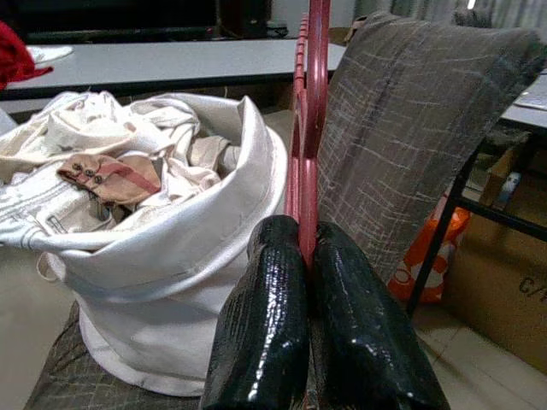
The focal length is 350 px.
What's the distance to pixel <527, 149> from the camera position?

30.1 inches

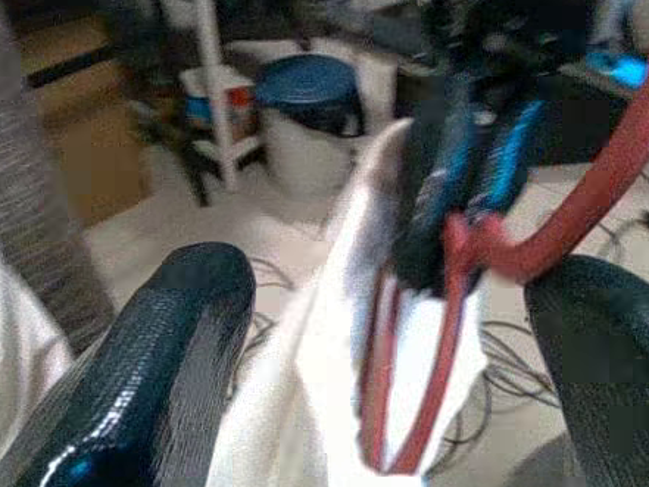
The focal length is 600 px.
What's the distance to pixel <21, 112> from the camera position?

23.3 inches

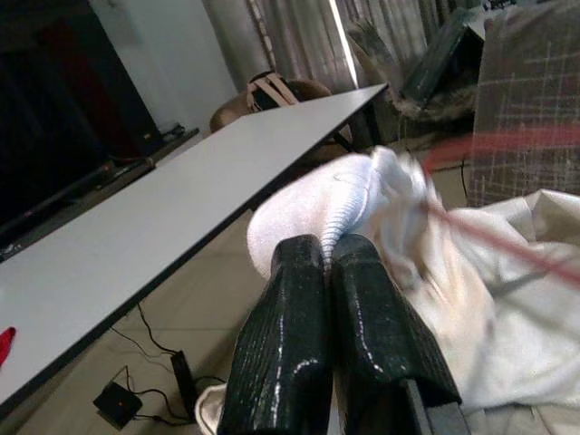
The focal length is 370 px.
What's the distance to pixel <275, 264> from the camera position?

3.2 inches

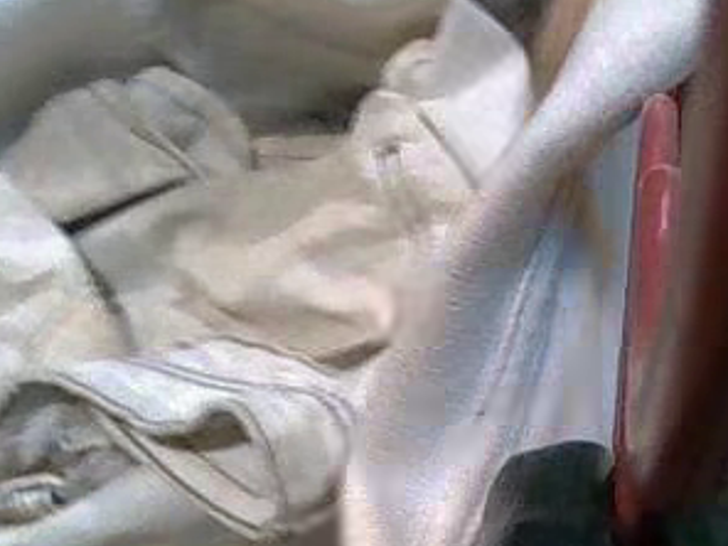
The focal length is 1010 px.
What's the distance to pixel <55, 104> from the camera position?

22.1 inches

